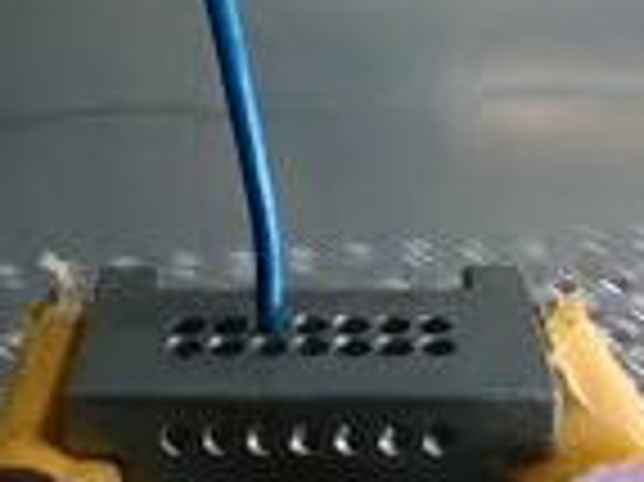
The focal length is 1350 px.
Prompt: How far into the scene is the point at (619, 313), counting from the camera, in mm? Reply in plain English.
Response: From the viewpoint of this photo, the point at (619, 313) is 477 mm away.

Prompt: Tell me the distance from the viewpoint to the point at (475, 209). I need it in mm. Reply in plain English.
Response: The estimated depth of the point at (475, 209) from the camera is 461 mm.

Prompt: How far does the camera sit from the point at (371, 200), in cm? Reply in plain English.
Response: The z-distance from the camera to the point at (371, 200) is 45.7 cm.

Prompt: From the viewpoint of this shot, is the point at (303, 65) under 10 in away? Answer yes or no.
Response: no

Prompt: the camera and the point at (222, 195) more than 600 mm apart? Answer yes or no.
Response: no

